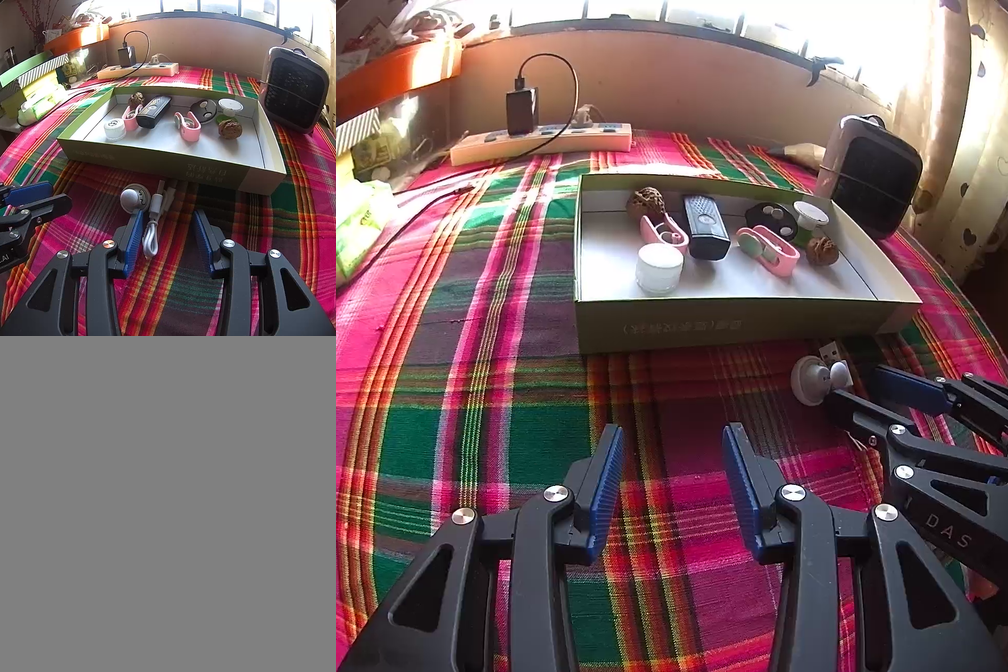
Report the depth value at the ball knob at pixel [134, 197]. Reply in plain English.
Around 114 millimetres.
Tell me how far it is between the white cap at pixel [114, 127] and the ball knob at pixel [134, 197]. Reply in plain English.
Somewhere around 107 millimetres.
how about the power strip at pixel [140, 69], is it farther than 200 millimetres from the camera
yes
how far away is the white cap at pixel [114, 127] from the camera in this shot
Reply in plain English.
The depth is 183 millimetres.
Judging by depth only, is the shallow green cardboard box at pixel [157, 161] nearer to the viewer than point [259, 113]?
yes
